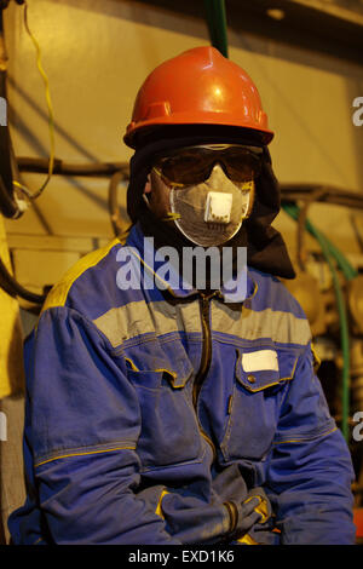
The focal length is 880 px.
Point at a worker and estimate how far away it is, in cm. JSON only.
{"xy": [183, 348], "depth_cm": 130.2}
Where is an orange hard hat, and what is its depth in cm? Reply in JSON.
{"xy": [199, 96], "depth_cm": 131.6}
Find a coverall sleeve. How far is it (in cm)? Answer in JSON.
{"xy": [86, 438], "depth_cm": 116.9}
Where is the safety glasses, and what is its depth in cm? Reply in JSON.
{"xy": [205, 162], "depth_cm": 130.7}
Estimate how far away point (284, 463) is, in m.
1.37
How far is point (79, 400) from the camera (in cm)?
118.4
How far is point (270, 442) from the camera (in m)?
1.36
